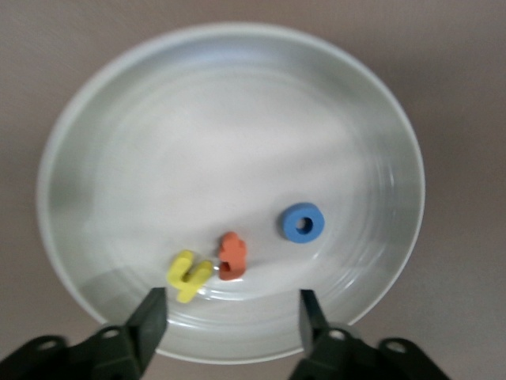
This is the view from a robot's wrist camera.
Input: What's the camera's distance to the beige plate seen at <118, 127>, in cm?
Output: roughly 15.0 cm
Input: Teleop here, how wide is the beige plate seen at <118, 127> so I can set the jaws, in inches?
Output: roughly 7.5 in
